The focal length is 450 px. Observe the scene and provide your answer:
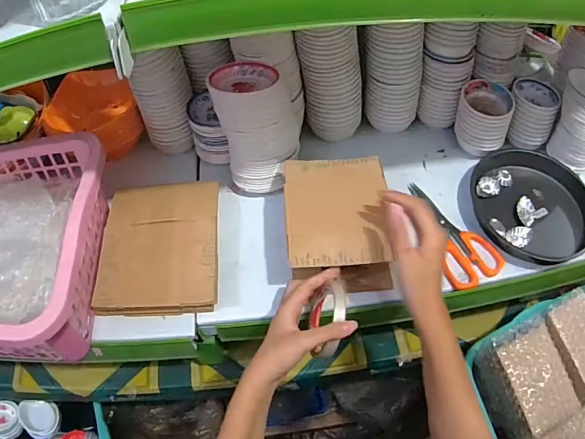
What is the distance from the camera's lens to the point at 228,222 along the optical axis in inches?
25.21

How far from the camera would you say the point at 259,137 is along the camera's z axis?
59.1 cm

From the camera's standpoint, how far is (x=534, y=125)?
2.115ft

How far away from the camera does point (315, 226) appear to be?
0.529 meters

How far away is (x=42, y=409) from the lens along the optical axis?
73.6 centimetres

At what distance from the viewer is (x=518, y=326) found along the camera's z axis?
20.27 inches

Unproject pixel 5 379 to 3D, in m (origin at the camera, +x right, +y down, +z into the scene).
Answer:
(-0.557, 0.328, 0.700)

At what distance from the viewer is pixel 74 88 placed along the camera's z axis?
68.0cm

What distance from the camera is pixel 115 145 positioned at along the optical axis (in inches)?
25.46

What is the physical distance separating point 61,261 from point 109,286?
0.108 meters

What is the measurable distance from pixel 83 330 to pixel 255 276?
0.234m

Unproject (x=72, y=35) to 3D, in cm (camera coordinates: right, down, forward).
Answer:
(-17.5, -14.6, 30.2)

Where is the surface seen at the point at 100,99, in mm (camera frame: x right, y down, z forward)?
(-333, -206, 702)

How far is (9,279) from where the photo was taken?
0.430 metres
